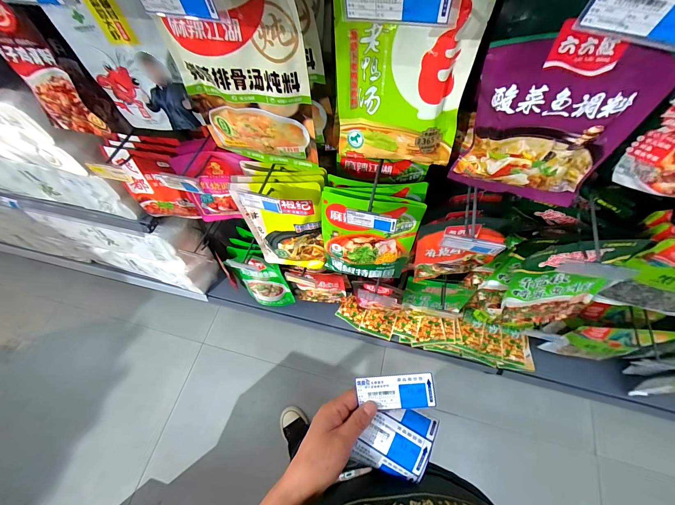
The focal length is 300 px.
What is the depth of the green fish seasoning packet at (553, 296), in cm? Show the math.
Edges: (508, 286), (605, 286)
Real size ≈ 22.0 cm
Size in pixels = 605 − 508 = 97 px
Depth = focal length × real size / size in pixels = 300 × 22.0 / 97 = 68.0 cm
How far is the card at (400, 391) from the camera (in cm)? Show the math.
Edges: (356, 394), (434, 389)
Real size ≈ 9.2 cm
Size in pixels = √((434 − 356)² + (394 − 389)²) = 78 px
Depth = focal length × real size / size in pixels = 300 × 9.2 / 78 = 35.4 cm
